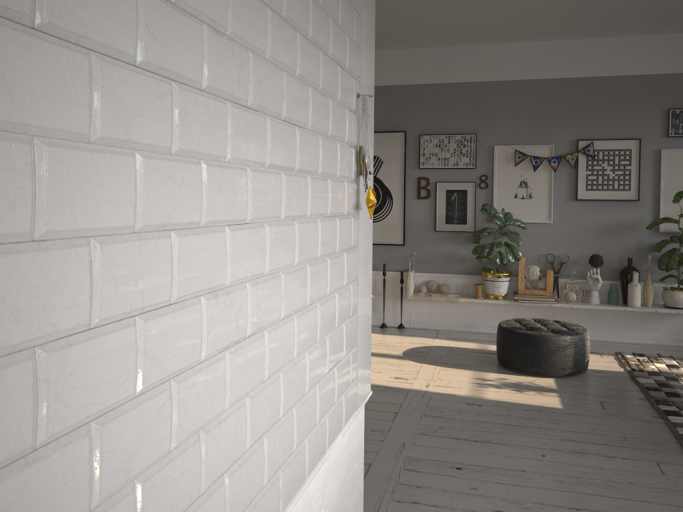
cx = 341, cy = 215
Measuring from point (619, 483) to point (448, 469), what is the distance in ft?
2.70

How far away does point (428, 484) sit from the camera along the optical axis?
2.85m

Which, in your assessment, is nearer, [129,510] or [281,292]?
[129,510]

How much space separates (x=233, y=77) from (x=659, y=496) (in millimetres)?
2829

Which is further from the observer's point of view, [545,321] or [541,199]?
[541,199]

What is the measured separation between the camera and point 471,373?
4714 millimetres

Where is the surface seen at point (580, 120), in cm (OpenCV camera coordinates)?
(239, -95, 590)

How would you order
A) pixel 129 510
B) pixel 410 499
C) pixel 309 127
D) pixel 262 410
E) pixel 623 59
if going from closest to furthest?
pixel 129 510, pixel 262 410, pixel 309 127, pixel 410 499, pixel 623 59

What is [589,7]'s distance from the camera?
4.93 metres

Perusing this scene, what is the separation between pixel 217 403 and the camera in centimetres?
110

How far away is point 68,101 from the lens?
0.71 meters

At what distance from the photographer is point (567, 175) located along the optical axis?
5.94 meters

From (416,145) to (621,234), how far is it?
2233 millimetres

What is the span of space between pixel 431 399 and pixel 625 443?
122 centimetres

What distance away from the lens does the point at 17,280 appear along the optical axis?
638 millimetres

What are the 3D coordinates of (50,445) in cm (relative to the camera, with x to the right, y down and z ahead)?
(-35, 27, 70)

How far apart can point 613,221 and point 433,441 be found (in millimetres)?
3512

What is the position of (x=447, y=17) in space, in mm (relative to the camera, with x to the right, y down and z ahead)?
(934, -1757, 5215)

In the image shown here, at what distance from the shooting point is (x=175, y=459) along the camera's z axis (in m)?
0.96

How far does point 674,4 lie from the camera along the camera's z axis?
4822mm

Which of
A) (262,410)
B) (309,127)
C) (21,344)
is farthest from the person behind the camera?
(309,127)

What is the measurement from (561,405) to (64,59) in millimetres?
4013

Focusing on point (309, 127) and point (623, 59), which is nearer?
point (309, 127)
